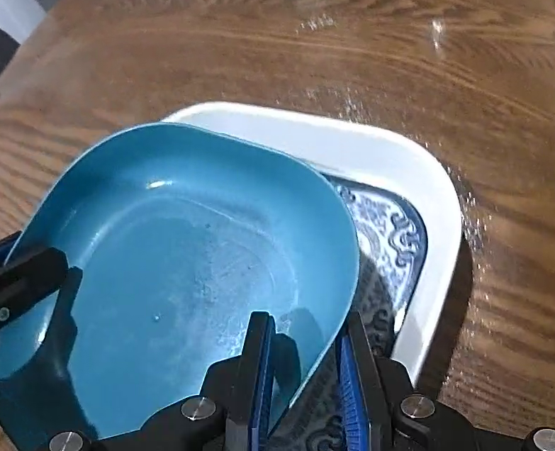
How long would a straight line from the spot at pixel (268, 324) to the white square plate @ (419, 181) be? I need it in centimetres. Use a full sentence.

The straight-line distance between the spot at pixel (268, 324) and the white square plate @ (419, 181) is 7.6cm.

How much more distant than the spot at pixel (268, 324) is the spot at pixel (215, 147)? I need it in centimetres. Use a full sentence.

Along the viewing axis, the spot at pixel (215, 147) lies beyond the spot at pixel (268, 324) by 3.7cm.

What's farther from the viewpoint: the white square plate @ (419, 181) or the spot at pixel (201, 399)? Use a full sentence.

Of the two, the white square plate @ (419, 181) and the spot at pixel (201, 399), the farther is the white square plate @ (419, 181).

how far apart the spot at pixel (215, 147) and the blue plate @ (178, 280)
I need it in centimetres. Use a full sentence.

As the crow flies, the spot at pixel (215, 147) to the blue plate @ (178, 280) is 4.9cm.

How far back from the lens is the spot at pixel (169, 301)? I need it in centimetres. Use a full sentence.

The camera is separated from the spot at pixel (169, 301) by 15.2cm.

How far off is the spot at pixel (405, 444) from the spot at pixel (250, 87)? I need it in centimetres. Use a full sentence.

From the spot at pixel (250, 87) to the spot at pixel (405, 444) it is 19.6cm.

What's the range from the camera to the blue plate @ (178, 280)? I need it in centimetres. Use a full sentence.

The distance between the lens and the blue plate @ (178, 280) is 15.4cm.

